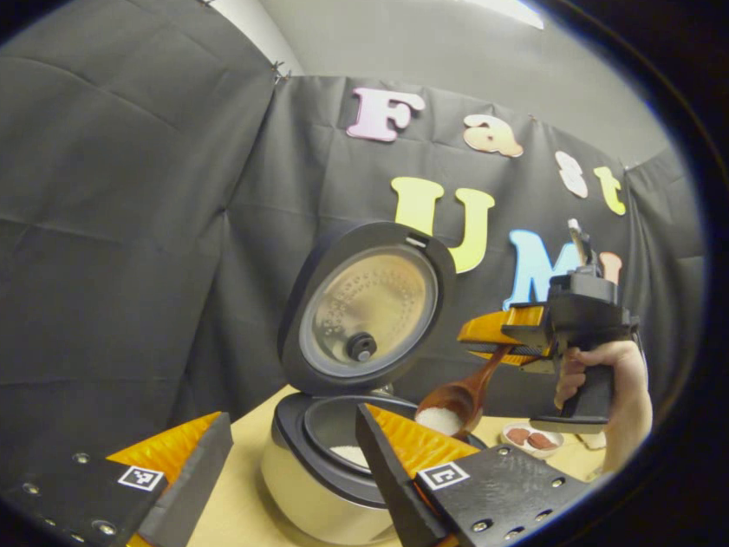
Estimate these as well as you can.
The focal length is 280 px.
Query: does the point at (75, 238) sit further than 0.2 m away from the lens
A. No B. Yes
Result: B
